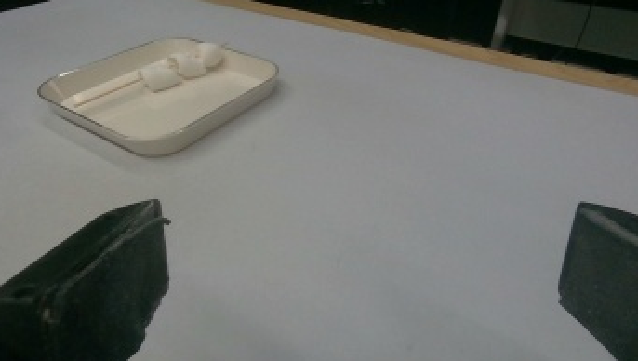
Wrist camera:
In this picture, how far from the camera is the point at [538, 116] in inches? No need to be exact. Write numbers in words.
thirteen inches
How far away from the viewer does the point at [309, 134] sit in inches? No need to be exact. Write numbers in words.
twelve inches
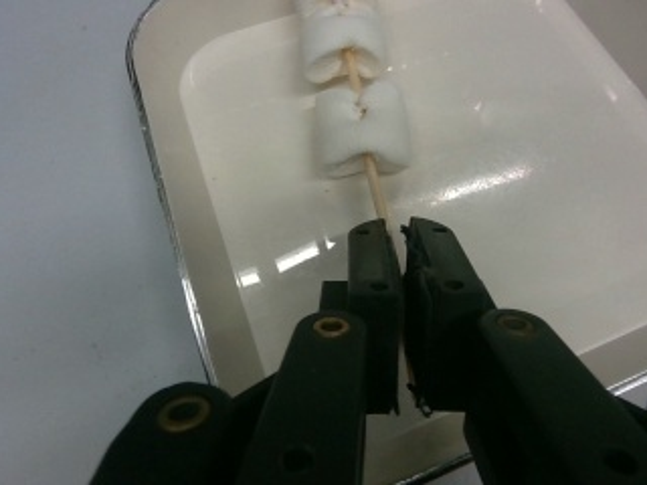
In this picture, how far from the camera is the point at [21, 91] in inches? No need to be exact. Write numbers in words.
six inches
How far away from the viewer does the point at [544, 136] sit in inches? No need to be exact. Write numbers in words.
five inches
